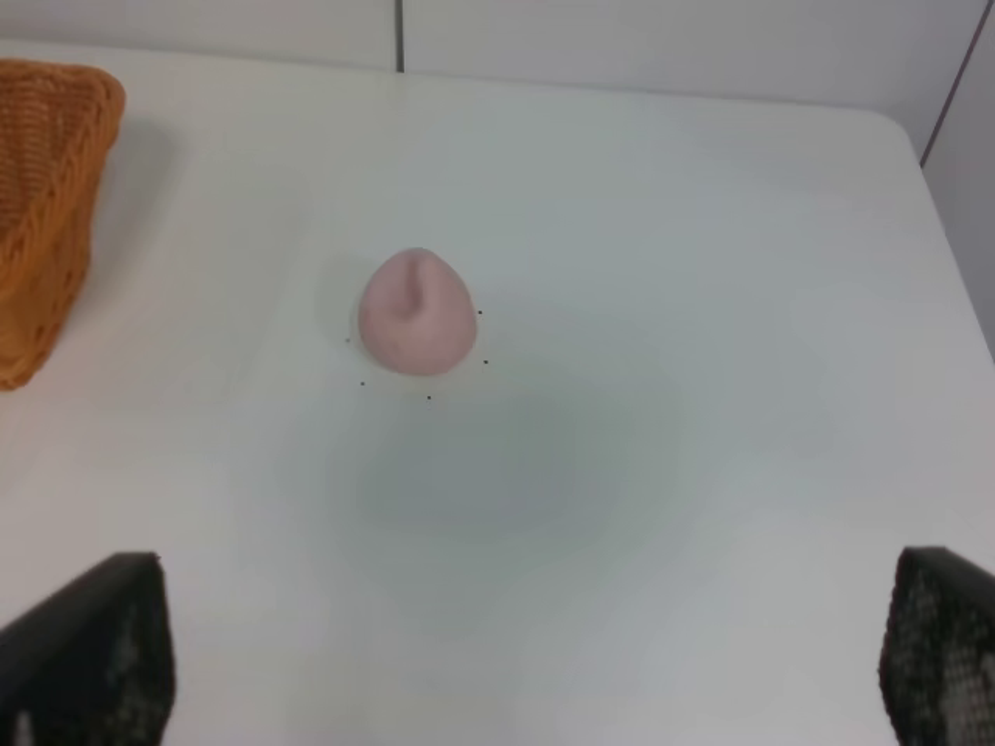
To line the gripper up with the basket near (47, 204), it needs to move 8 inches left.
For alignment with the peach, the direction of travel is left.
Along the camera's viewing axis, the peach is 19 inches out.
